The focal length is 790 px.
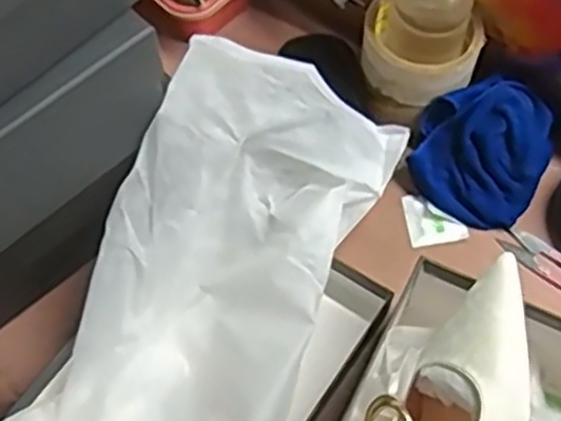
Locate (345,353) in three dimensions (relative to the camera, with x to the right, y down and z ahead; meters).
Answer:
(0.044, 0.096, 0.522)

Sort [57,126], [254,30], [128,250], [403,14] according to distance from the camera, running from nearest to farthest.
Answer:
[57,126] < [128,250] < [403,14] < [254,30]

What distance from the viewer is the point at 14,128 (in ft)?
1.415

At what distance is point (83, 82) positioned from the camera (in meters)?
0.447

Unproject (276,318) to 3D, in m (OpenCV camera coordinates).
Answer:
(-0.002, 0.072, 0.522)

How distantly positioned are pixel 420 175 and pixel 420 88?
0.066 meters

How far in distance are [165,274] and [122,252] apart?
3.2 cm

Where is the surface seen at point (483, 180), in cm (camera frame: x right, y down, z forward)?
(15.5, -2.2, 59.5)

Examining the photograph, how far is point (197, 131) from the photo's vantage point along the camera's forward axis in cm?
50.6

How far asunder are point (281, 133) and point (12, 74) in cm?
18.1

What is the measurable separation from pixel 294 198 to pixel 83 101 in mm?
164

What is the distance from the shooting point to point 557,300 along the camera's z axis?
1.882ft

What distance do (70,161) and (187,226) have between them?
3.40 inches

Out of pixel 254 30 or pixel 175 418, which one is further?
pixel 254 30

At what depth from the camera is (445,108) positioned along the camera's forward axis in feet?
1.985

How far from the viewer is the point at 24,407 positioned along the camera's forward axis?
514mm

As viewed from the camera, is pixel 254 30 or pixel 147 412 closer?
pixel 147 412

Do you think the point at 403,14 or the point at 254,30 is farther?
the point at 254,30

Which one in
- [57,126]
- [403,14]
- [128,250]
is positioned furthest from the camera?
[403,14]

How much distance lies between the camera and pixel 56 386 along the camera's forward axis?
522 mm

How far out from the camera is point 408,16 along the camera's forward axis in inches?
22.69

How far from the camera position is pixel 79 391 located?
0.525 metres

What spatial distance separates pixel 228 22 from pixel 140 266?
276mm
